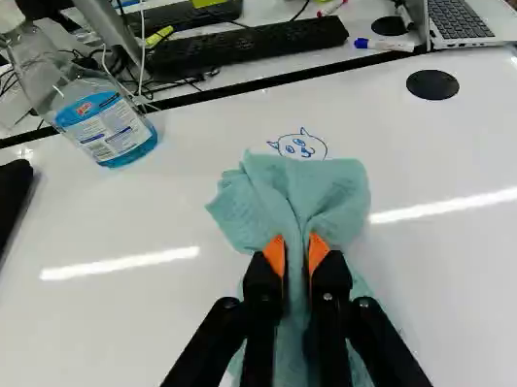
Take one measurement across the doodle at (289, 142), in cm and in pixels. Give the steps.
Real span ≈ 10.0 cm
Endpoints: (267, 141), (326, 144)
Span in the image = √((326 - 267)² + (144 - 141)²) = 59 px
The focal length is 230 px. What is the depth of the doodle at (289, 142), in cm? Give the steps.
Depth = focal length · real span / span in the image = 230 · 10.0 / 59 = 39.0 cm
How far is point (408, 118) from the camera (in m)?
0.392
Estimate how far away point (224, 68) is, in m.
0.518
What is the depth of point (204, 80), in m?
0.497
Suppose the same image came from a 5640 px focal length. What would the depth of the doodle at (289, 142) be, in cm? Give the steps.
Depth = focal length · real span / span in the image = 5640 · 10.0 / 59 = 955.9 cm
